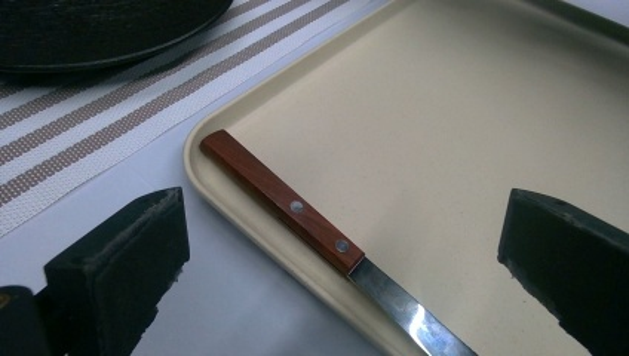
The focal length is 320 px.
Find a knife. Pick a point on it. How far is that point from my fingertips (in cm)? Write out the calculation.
Where the fingertips would meet: at (341, 199), depth ≈ 11.4 cm
Knife: at (315, 230), depth ≈ 14.4 cm
Ahead = object depth − fingertip depth = 14.4 − 11.4 = 3.0 cm
Right of the fingertips ≈ -0.9 cm
Down from the fingertips ≈ 1.6 cm
Straight-line distance = √(ahead² + right² + down²) = √(3.0² + (-0.9)² + 1.6²) = 3.5 cm
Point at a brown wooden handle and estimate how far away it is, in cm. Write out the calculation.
Location: (221, 147)
Opposite edges: (273, 209), (292, 188)
Size in pixels = √((292 − 273)² + (209 − 188)²) = 28 px
Real size ≈ 1.4 cm
Distance = focal length × real size / size in pixels = 320 × 1.4 / 28 = 16.0 cm
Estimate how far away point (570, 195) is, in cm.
19.1
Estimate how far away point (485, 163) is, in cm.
19.6
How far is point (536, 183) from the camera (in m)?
0.193
